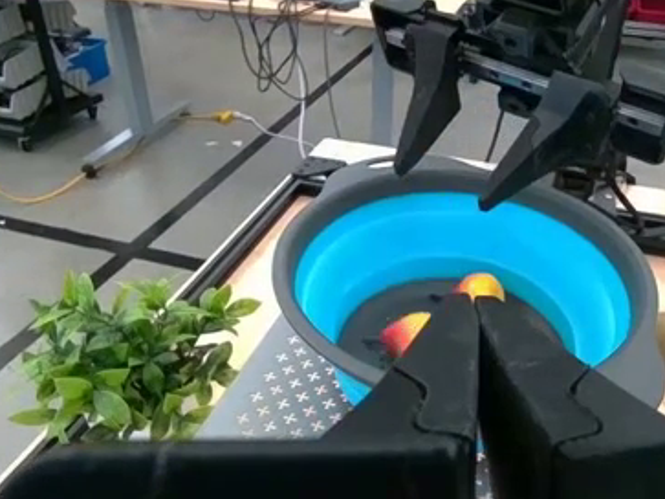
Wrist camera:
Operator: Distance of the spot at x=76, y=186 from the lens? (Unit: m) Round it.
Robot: 2.6 meters
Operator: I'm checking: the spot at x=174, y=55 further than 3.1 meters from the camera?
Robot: yes
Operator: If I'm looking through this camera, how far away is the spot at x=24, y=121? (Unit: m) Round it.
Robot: 2.9 meters
